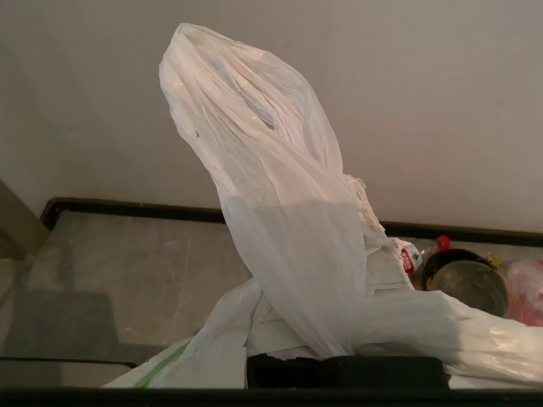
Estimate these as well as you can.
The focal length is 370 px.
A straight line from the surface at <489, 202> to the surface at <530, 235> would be 0.177 metres long.
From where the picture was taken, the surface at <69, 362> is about 0.723 metres away.
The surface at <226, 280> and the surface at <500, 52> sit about 0.664 metres from each other.
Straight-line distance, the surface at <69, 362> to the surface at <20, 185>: 0.398 metres.
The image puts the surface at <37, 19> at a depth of 0.559 metres.
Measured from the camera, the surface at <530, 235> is 0.818 metres away.
